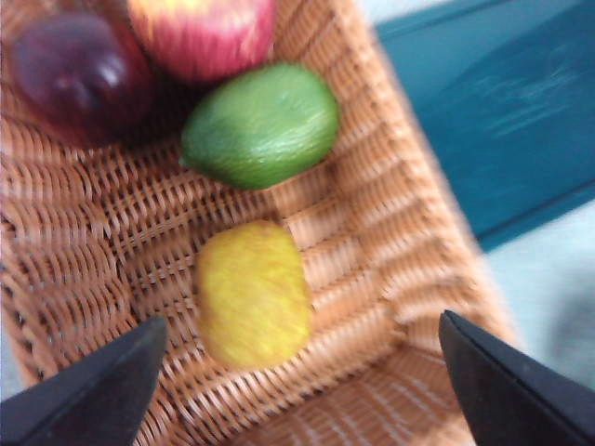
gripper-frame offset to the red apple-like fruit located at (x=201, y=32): Left: 4.7 cm; up: 8.4 cm; forward: 10.1 cm
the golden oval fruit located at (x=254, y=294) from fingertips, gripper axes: Left: 2.3 cm; down: 2.4 cm; forward: 6.0 cm
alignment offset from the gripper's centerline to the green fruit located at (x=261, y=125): Left: 2.1 cm; up: 4.5 cm
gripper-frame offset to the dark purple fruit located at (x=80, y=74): Left: 9.7 cm; up: 6.7 cm; forward: 8.8 cm
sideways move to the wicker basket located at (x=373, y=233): Right: 3.8 cm
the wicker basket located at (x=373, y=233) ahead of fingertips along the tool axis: 11.5 cm
